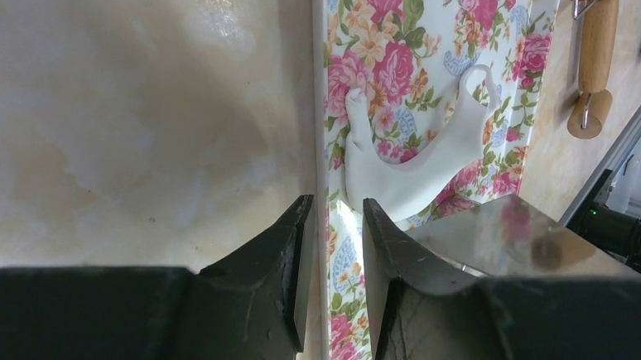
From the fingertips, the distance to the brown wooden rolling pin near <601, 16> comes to 0.317 m.
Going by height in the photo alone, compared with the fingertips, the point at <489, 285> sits lower.
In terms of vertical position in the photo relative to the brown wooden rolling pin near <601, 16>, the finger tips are further down.
